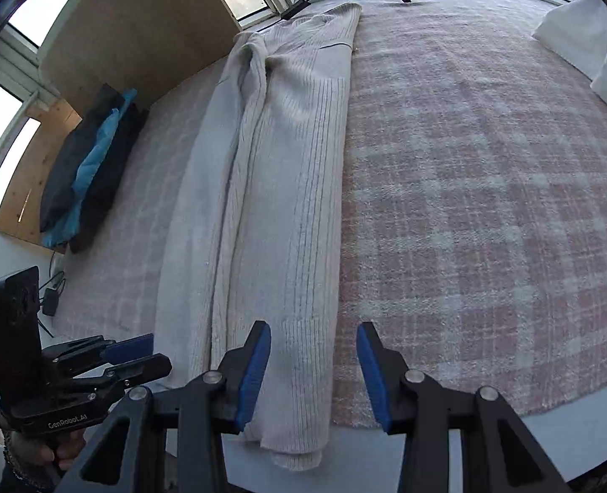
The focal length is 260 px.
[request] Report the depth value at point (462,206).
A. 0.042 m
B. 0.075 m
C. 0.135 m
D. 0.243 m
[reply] C. 0.135 m
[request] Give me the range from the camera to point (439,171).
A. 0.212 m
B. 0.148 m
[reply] B. 0.148 m
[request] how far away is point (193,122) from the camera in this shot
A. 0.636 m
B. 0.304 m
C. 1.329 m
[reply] B. 0.304 m
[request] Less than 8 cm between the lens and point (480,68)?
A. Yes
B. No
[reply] B. No
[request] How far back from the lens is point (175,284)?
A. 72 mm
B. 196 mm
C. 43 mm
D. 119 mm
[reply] B. 196 mm
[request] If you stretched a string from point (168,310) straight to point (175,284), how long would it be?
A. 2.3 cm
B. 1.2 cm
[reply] A. 2.3 cm
